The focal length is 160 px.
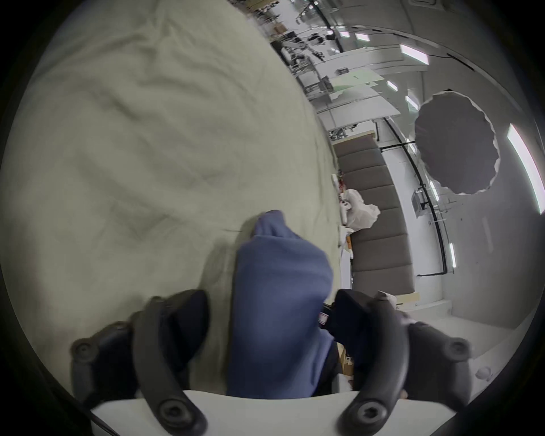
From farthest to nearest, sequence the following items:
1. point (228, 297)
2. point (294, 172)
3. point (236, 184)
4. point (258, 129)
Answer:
point (294, 172), point (258, 129), point (236, 184), point (228, 297)

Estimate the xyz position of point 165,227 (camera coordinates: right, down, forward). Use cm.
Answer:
(-6.1, 0.5, 7.8)

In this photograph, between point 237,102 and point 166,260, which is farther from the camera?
point 237,102

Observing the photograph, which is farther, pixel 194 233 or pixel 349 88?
pixel 349 88

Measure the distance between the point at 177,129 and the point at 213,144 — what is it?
3.6 cm

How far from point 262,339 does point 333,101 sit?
412.3 cm

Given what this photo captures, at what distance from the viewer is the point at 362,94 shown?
2.458 meters

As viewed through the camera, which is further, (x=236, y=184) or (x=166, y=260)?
(x=236, y=184)

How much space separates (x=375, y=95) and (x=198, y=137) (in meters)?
3.962

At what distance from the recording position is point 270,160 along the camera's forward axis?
211mm

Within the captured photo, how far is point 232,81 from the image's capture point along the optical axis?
0.538 feet

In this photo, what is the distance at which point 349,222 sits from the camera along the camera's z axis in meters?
0.741

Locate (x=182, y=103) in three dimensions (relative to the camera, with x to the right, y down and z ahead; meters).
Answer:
(-0.075, -0.095, 0.098)

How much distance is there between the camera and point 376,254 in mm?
738

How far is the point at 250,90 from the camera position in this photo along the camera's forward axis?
203 millimetres

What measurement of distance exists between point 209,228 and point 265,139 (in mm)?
163

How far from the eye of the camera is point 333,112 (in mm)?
2699

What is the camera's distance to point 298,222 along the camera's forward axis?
0.820 feet

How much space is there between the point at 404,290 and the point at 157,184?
97.8 centimetres

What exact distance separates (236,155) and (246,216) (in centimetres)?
6.2

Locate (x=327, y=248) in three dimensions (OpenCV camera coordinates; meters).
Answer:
(0.137, 0.075, 0.386)

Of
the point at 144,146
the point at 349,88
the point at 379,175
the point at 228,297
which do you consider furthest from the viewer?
the point at 349,88

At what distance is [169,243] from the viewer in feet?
0.257
